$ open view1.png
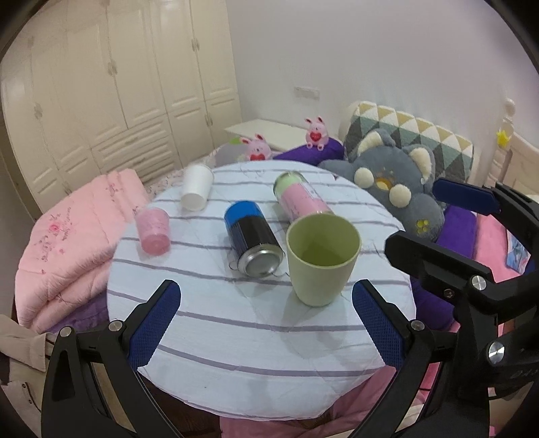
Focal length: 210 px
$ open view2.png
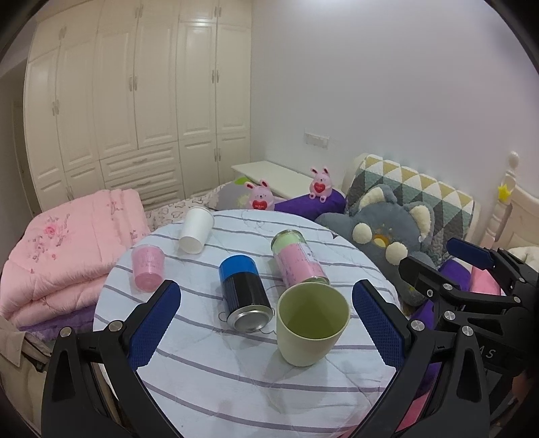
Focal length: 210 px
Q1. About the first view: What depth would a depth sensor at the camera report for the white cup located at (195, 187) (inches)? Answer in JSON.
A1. {"answer_in": 15.6}

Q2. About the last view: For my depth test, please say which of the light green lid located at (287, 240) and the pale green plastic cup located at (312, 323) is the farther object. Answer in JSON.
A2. {"answer": "light green lid"}

